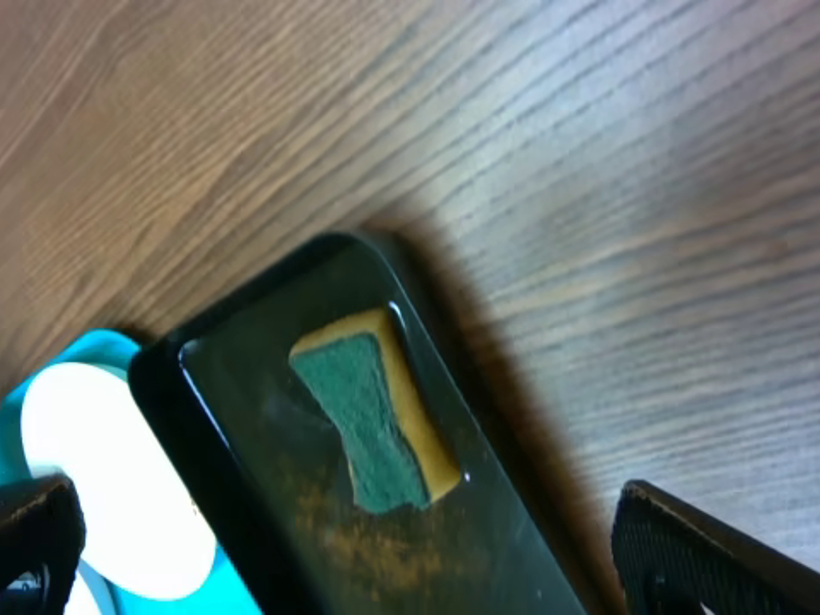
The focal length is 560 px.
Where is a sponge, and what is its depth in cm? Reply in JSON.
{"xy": [347, 364], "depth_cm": 25.6}
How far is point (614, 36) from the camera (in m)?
0.198
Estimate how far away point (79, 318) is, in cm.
38.7
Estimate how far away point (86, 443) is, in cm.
41.2
